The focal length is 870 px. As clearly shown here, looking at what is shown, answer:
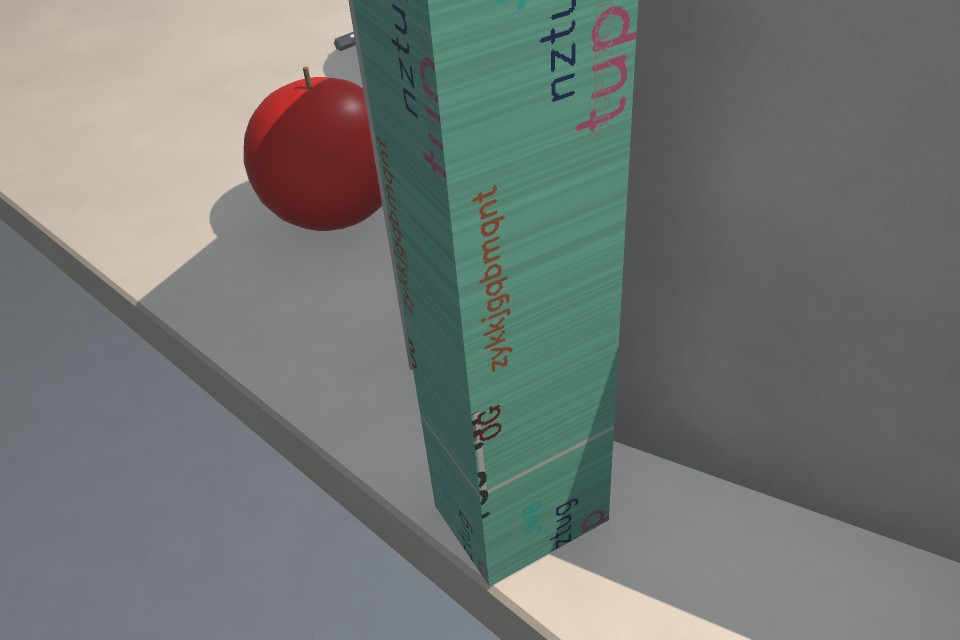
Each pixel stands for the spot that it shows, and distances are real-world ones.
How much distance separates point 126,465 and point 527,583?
1306 mm

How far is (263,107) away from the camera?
403 millimetres

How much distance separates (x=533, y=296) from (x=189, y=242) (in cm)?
27.8

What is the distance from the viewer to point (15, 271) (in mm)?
1860

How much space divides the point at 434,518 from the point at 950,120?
19.8cm

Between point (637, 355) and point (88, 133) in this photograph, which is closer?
point (637, 355)

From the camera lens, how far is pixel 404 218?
21.3 centimetres

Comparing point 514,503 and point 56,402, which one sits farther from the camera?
point 56,402

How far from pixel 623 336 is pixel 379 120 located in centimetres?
12.3

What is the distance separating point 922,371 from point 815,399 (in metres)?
0.033

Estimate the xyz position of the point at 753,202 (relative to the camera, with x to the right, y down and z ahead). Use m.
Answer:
(0.073, -0.032, 0.233)

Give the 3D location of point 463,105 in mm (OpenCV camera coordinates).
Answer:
(-3, -42, 170)

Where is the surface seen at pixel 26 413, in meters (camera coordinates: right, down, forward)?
(-0.803, 0.166, 1.537)

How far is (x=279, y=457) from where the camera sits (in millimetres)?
1423

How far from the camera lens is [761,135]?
22.0 cm

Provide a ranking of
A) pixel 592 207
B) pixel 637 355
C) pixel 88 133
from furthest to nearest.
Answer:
pixel 88 133, pixel 637 355, pixel 592 207

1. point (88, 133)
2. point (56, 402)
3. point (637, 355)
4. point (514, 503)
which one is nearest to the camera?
point (514, 503)

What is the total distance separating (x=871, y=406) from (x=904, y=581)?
0.062 metres

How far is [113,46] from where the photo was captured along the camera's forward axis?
0.629 metres

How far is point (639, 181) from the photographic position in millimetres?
247

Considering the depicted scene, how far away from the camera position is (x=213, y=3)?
680 millimetres

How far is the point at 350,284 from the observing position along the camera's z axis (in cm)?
40.4

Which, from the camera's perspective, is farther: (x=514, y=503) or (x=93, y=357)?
(x=93, y=357)
